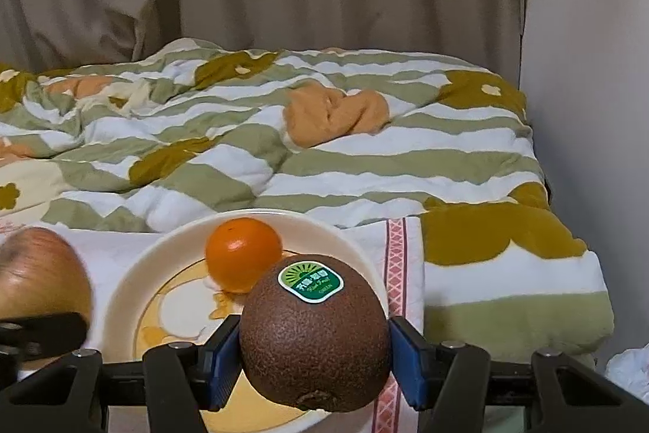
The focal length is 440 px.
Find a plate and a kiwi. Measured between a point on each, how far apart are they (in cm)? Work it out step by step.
Plate: at (167, 297), depth ~ 33.4 cm
Kiwi: at (315, 326), depth ~ 11.8 cm
Gap in the image plane ~ 12.1 cm
Depth gap = 33.4 - 11.8 = 21.6 cm
Total distance = sqrt(gap in the image plane**2 + depth gap**2) = sqrt(12.1**2 + 21.6**2) = 24.8 cm
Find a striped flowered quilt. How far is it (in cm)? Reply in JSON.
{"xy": [160, 142], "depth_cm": 90.4}
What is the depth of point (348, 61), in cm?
116.2
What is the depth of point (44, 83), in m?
1.083
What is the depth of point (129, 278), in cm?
31.9
